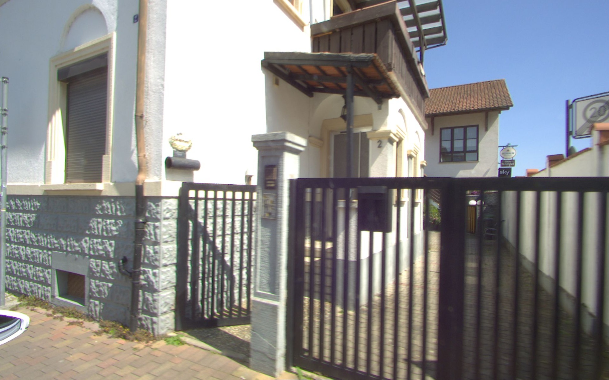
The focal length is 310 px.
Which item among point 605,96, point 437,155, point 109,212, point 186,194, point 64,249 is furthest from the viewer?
point 437,155

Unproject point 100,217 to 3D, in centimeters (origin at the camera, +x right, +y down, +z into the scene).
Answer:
(-241, 24, 367)

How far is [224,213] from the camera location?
3953mm

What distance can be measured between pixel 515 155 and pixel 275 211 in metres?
20.4

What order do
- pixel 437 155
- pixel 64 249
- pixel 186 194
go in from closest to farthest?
pixel 186 194 < pixel 64 249 < pixel 437 155

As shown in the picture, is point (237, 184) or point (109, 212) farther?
point (237, 184)

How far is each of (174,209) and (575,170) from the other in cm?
516

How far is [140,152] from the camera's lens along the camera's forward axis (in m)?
3.28

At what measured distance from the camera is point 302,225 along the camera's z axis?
8.63 feet

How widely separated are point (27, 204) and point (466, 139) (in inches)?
826

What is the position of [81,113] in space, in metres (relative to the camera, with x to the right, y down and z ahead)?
(-3.02, -1.07, 4.22)

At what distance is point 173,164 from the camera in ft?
10.6

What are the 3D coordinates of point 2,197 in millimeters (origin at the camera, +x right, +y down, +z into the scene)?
(-4700, 27, 4841)

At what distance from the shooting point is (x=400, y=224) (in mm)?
2188

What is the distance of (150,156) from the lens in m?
3.34

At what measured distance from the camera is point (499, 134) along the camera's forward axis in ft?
61.4

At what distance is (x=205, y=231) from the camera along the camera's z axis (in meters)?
3.58

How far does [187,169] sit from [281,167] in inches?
53.5

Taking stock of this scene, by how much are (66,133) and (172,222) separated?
253 cm

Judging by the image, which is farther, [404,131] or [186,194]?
[404,131]

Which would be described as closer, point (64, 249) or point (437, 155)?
point (64, 249)

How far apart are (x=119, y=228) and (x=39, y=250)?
1.87 m

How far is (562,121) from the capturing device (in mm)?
5391
